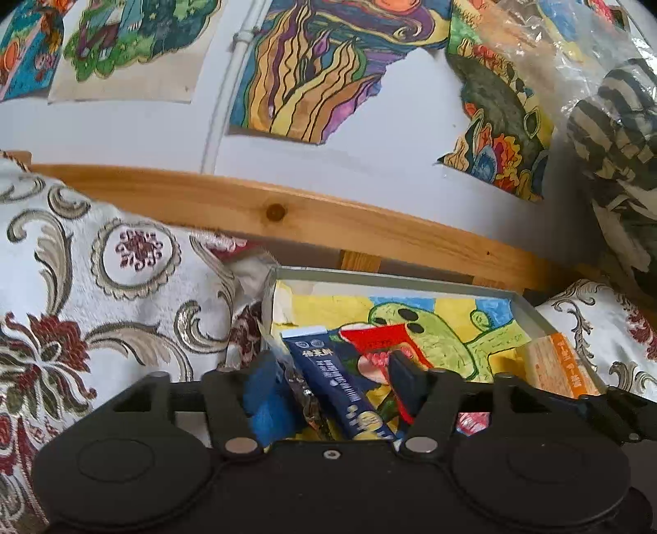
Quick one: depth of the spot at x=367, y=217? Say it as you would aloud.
thirty-four centimetres
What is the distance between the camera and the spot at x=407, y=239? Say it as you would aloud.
thirty-six centimetres
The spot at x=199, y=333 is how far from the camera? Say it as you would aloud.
nineteen centimetres
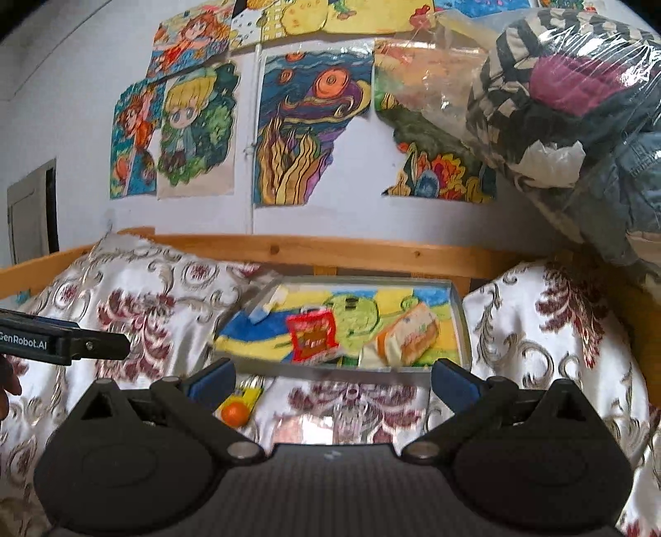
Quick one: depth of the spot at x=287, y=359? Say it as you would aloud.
forty-four centimetres
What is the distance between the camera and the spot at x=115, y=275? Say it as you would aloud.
forty-four centimetres
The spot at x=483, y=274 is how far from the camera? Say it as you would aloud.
fifty-three centimetres
